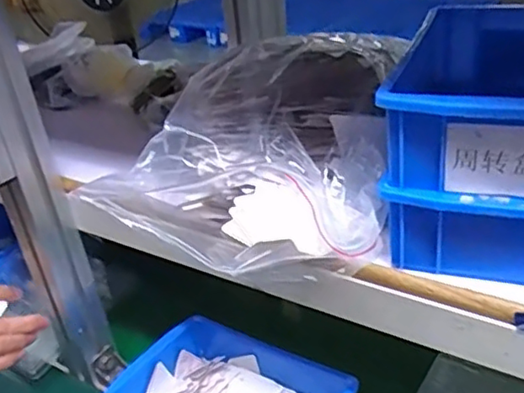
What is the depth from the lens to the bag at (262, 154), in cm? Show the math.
Edge pixels: (70, 195), (378, 195)
Actual span parallel to the image plane ≈ 23.1 cm
Span in the image = 378 − 70 = 308 px
Focal length ≈ 620 px
Distance from the camera = focal length × actual span / span in the image = 620 × 23.1 / 308 = 46.5 cm
